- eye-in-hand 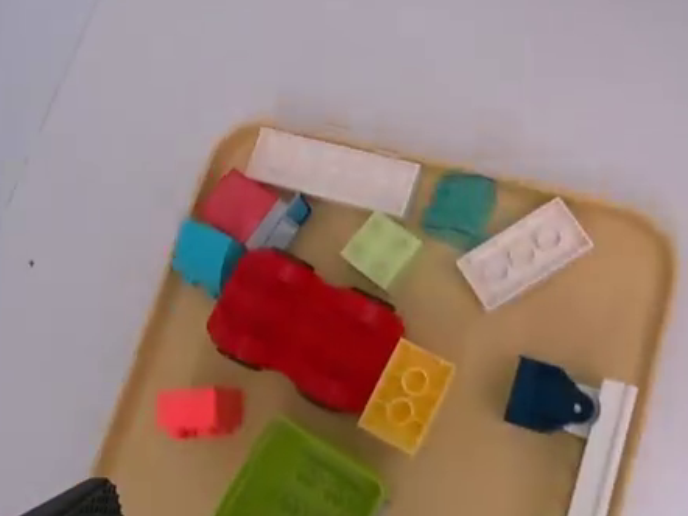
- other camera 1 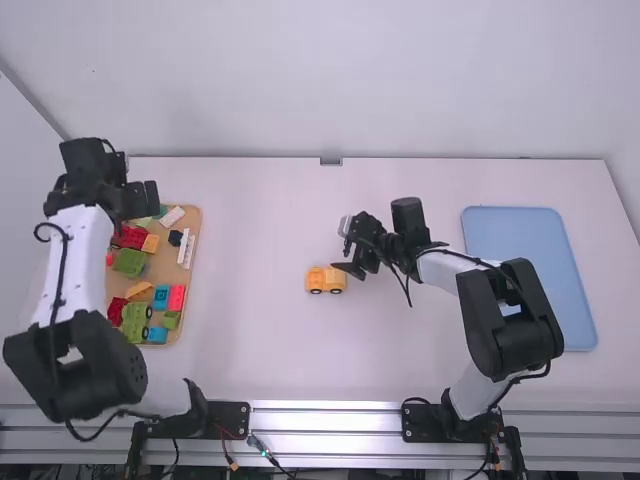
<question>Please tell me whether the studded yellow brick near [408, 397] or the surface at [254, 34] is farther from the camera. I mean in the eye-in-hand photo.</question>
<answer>the surface at [254, 34]</answer>
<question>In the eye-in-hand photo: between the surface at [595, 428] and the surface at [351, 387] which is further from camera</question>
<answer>the surface at [351, 387]</answer>
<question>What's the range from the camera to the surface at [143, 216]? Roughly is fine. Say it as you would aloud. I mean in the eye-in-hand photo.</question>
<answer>thirty-eight centimetres</answer>
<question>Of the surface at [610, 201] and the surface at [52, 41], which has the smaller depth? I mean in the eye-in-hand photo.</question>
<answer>the surface at [610, 201]</answer>
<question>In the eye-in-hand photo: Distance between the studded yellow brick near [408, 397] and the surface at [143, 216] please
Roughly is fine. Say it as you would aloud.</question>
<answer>twenty centimetres</answer>
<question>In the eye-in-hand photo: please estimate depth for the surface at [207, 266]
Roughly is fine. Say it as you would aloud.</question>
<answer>thirty-three centimetres</answer>
